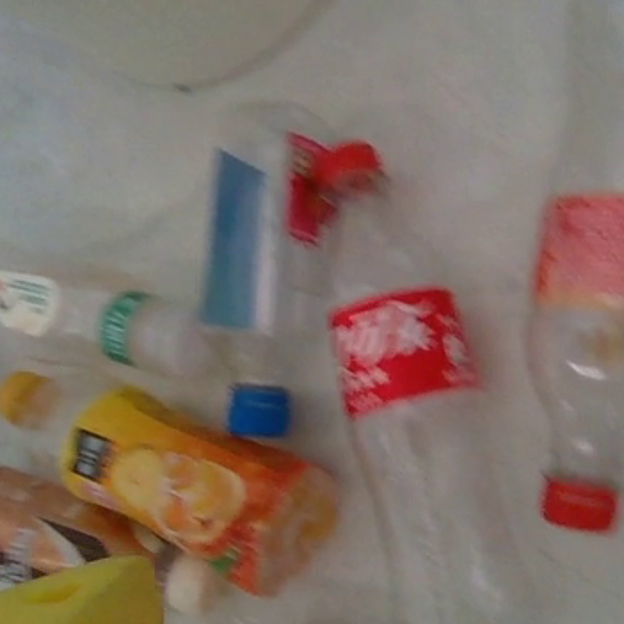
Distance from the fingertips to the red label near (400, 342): one hundred ninety-four millimetres.
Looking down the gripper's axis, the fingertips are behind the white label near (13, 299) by two hundred seventy-two millimetres.
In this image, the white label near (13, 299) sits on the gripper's left.
